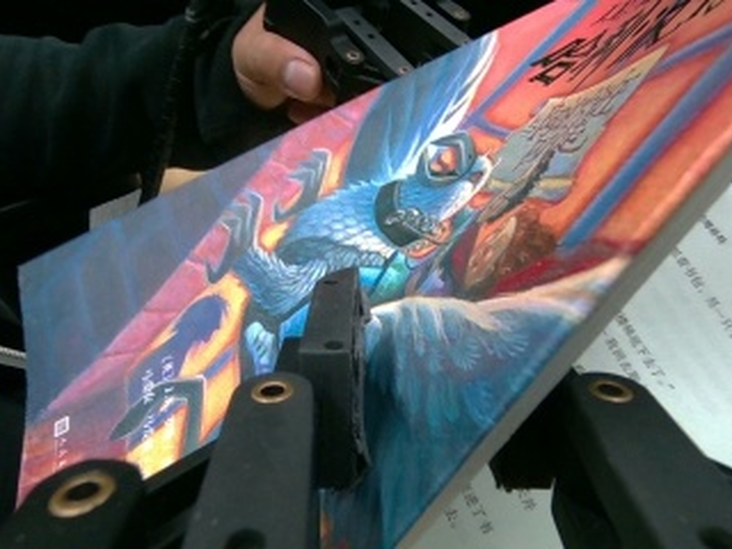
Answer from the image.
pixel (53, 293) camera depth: 7.9 inches.
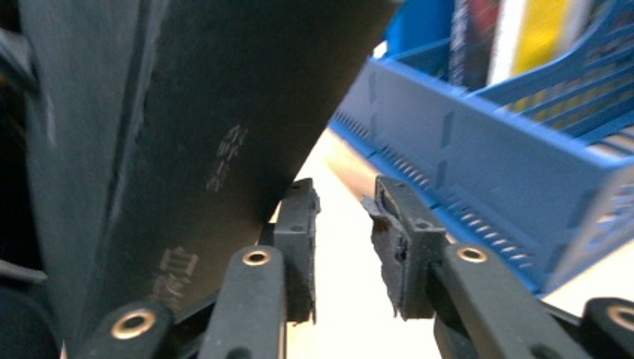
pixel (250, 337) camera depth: 1.9 inches.
